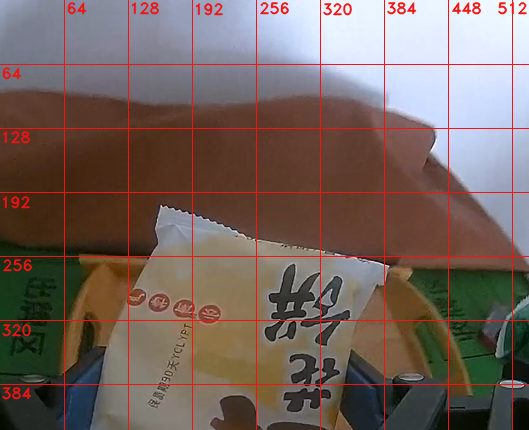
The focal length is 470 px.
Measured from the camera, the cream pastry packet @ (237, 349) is 13.5 centimetres away.
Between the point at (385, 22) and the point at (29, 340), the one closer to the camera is the point at (29, 340).
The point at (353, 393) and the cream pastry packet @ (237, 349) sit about 3.7 centimetres from each other.
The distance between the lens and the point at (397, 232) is 59.1 centimetres.
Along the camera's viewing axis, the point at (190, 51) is 90.3 centimetres out.
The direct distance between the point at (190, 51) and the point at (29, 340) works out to 68.8 centimetres.
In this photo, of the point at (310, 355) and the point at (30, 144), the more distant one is the point at (30, 144).
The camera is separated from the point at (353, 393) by 12.3 centimetres.
